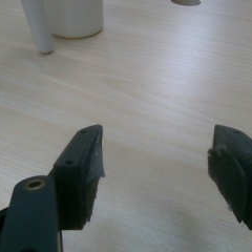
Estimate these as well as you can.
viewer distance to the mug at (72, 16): 0.246 meters.
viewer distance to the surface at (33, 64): 0.230 meters.
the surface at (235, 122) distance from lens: 0.174 meters.
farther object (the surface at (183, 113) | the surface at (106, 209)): The surface at (183, 113).
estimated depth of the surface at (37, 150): 0.155 meters.
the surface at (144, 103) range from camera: 0.189 meters.
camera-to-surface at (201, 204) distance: 0.128 meters.
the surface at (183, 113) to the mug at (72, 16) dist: 0.163 meters.
